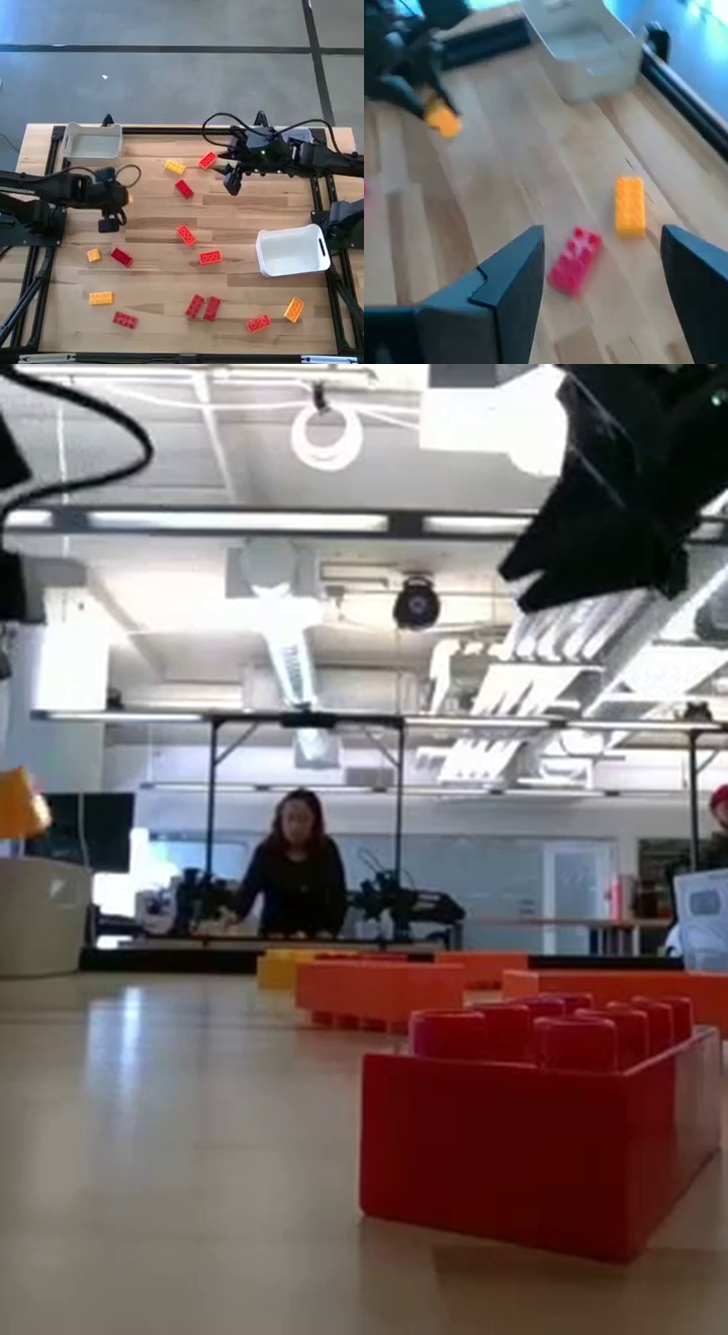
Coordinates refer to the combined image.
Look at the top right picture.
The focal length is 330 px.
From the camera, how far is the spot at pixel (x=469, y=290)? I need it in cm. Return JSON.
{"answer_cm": 6.6}

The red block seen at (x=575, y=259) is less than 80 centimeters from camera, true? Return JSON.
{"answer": true}

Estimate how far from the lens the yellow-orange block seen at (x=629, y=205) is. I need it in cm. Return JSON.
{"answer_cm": 35.1}

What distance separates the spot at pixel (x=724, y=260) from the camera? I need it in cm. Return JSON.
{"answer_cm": 7.4}

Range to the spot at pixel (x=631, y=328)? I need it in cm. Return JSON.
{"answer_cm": 29.7}

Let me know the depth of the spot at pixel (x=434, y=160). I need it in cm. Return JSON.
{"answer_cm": 45.5}

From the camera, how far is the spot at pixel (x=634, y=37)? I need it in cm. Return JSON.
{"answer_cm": 47.5}

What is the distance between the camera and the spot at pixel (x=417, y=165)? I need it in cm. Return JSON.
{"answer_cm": 45.4}

